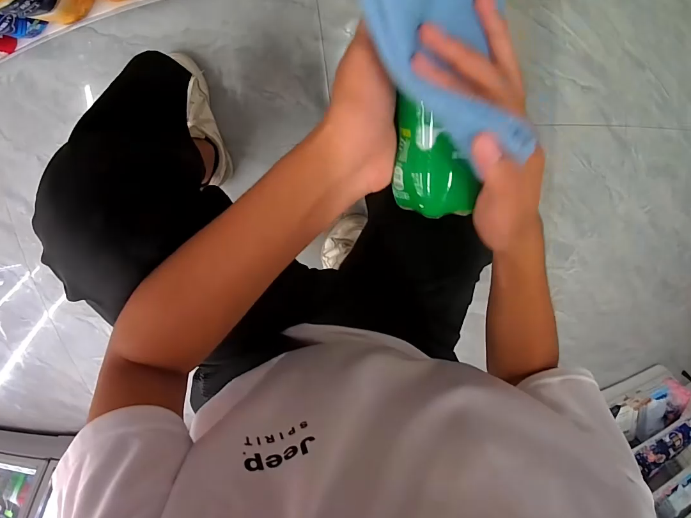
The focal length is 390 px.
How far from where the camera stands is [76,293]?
0.265m

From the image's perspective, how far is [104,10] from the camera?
47.4 cm

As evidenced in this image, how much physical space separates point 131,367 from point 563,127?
98.4 centimetres

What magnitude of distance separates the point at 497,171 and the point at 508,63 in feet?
0.235

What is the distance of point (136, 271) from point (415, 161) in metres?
0.217

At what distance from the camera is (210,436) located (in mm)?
246

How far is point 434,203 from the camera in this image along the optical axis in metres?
0.255

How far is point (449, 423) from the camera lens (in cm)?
26.6

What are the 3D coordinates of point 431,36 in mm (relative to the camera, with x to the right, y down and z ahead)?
(49, -119, 183)

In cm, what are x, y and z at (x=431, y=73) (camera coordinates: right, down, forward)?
(4.7, -9.8, 18.8)

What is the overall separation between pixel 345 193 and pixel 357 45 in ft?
0.320

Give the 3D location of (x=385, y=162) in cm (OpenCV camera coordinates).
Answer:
(2.7, -6.4, 25.5)

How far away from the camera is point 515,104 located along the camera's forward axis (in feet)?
0.675

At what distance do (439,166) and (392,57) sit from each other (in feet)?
0.276

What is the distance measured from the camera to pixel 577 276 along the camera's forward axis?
1024 millimetres

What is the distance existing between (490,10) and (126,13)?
27.77 inches

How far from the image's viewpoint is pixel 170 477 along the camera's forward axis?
19.6cm

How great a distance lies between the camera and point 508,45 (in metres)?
0.197
